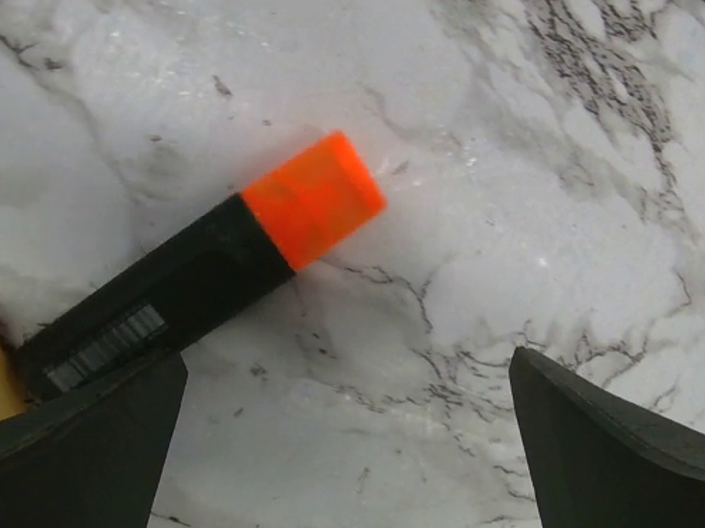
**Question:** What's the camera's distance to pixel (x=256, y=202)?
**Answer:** about 14.6 cm

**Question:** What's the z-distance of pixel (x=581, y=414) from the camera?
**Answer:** about 9.8 cm

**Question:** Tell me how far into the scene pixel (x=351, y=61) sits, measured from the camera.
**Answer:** about 16.1 cm

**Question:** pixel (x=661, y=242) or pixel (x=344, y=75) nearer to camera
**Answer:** pixel (x=344, y=75)

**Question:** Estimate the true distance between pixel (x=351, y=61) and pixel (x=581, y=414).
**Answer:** about 11.4 cm

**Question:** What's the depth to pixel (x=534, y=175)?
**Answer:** about 18.1 cm

